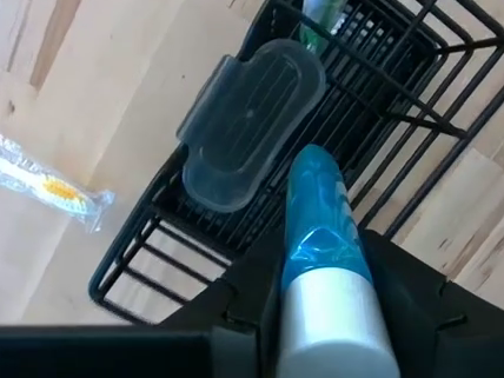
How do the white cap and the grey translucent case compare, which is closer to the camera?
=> The white cap.
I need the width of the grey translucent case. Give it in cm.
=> 3.1 cm.
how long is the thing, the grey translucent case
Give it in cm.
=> 6.0 cm.
